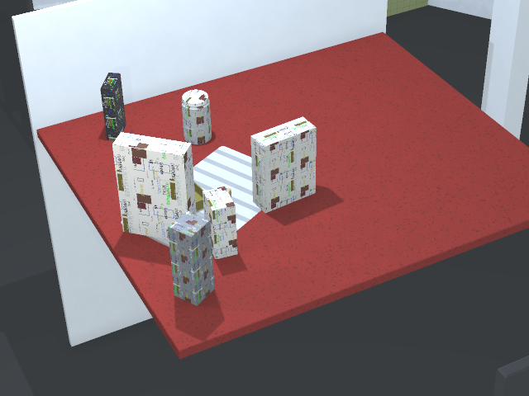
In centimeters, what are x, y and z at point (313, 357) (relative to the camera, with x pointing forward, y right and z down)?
(385.5, 17.2, 55.9)

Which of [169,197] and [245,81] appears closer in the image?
[169,197]

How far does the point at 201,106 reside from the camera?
319.9 centimetres

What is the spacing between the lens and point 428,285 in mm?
4139

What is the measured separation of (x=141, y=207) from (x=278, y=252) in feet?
1.233

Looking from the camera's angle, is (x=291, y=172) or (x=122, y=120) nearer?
(x=291, y=172)

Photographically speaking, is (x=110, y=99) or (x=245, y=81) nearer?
(x=110, y=99)

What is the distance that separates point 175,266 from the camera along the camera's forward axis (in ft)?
8.813

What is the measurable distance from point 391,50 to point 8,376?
1.722m

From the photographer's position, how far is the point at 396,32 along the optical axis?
18.637 feet

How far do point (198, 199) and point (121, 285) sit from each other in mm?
921

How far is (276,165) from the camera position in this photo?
9.634 ft

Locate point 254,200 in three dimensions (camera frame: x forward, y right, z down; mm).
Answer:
(3037, -26, 6)

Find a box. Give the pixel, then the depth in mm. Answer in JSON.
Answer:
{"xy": [191, 257], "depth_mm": 2631}

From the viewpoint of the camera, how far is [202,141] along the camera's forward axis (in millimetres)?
3268

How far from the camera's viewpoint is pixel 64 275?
372.4 centimetres

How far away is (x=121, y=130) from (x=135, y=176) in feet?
1.706

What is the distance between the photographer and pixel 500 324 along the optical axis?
3967mm
